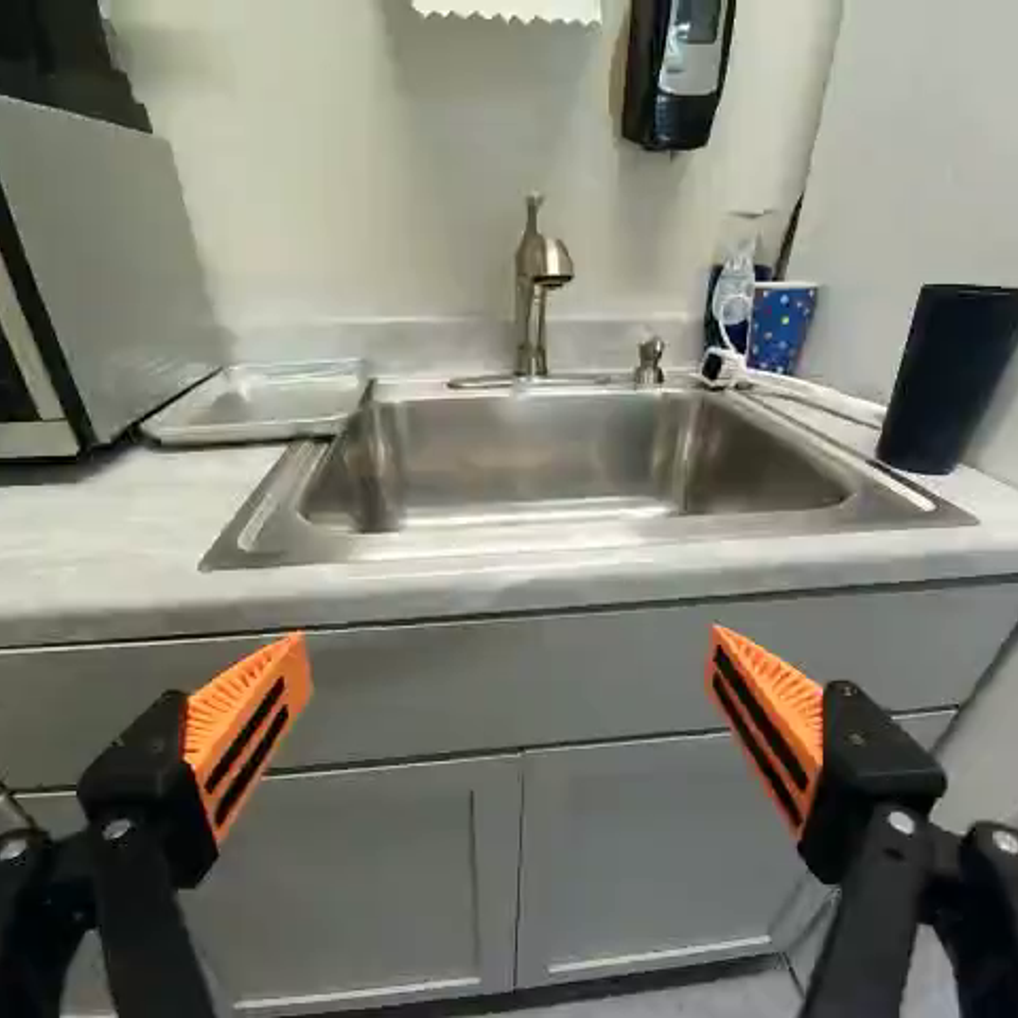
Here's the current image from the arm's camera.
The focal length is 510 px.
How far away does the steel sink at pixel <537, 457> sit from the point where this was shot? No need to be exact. 32 inches.
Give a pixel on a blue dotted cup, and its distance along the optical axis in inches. <781, 327>, 29 inches
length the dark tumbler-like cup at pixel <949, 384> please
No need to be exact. 7 inches.
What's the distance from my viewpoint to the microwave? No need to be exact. 20 inches.
